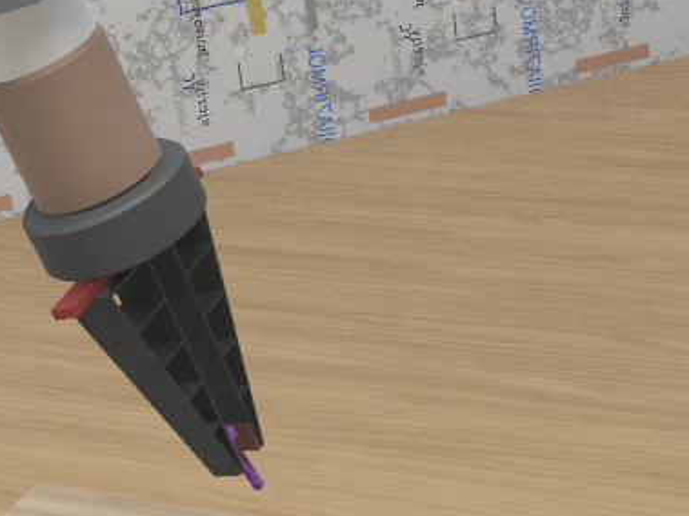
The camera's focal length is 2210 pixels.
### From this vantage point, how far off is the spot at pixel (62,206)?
The spot at pixel (62,206) lies at roughly 96.3 cm from the camera.

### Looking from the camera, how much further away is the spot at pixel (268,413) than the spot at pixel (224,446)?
The depth gap between the spot at pixel (224,446) and the farther spot at pixel (268,413) is 190.4 cm.

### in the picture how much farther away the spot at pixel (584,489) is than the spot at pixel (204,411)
From the viewpoint, the spot at pixel (584,489) is farther than the spot at pixel (204,411) by approximately 162.9 cm.

